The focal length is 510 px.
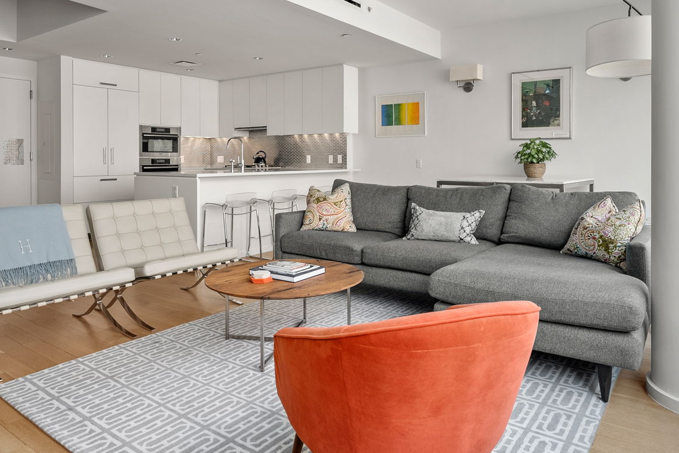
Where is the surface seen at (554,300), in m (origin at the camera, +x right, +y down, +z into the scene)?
(1.09, 0.36, 2.65)

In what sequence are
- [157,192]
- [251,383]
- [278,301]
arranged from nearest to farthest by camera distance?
1. [251,383]
2. [278,301]
3. [157,192]

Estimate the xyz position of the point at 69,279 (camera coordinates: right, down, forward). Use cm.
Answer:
(-164, 30, 322)

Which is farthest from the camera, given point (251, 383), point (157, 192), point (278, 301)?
point (157, 192)

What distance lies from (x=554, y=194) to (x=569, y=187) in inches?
79.0

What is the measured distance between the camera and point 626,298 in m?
2.50

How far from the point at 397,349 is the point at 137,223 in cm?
334

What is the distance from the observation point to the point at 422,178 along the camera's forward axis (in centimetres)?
699

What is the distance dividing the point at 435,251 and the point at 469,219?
51cm

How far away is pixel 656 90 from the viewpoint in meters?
2.34

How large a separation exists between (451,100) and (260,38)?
2.66 meters

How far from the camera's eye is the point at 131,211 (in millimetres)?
4111

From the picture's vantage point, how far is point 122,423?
2363 millimetres

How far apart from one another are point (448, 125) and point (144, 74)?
14.3ft

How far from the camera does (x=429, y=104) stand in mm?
6788

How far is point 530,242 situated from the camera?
378 centimetres

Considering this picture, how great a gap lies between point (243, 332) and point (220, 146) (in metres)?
5.77

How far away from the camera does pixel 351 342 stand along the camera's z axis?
4.30 ft

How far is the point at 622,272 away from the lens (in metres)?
2.98

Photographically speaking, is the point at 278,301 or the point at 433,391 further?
the point at 278,301

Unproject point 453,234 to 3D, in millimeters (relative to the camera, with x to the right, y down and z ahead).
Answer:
(874, 43, 3974)

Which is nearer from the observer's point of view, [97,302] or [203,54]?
[97,302]

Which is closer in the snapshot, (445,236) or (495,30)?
(445,236)
